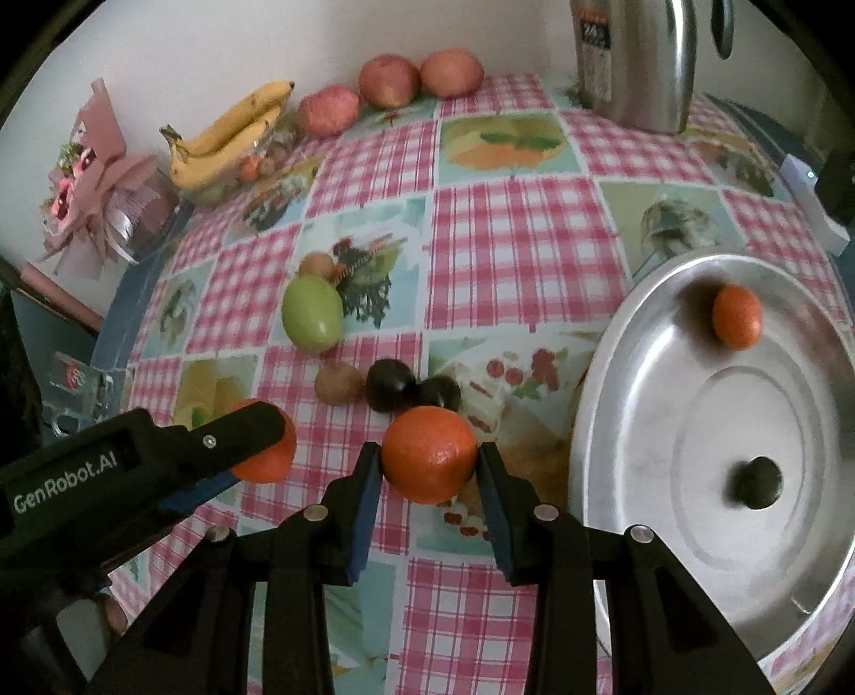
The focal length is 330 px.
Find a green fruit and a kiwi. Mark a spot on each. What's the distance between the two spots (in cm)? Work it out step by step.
Green fruit: at (311, 313), depth ≈ 17.7 cm
Kiwi: at (337, 383), depth ≈ 17.1 cm
Difference in the image plane ≈ 4.3 cm
Depth difference = 17.7 − 17.1 = 0.6 cm
Total distance = √(difference in the image plane² + depth difference²) = √(4.3² + 0.6²) = 4.3 cm
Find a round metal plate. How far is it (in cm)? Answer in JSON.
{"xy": [641, 348], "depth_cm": 13.6}
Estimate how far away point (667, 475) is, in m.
0.122
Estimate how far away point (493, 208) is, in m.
0.205
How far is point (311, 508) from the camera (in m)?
0.078
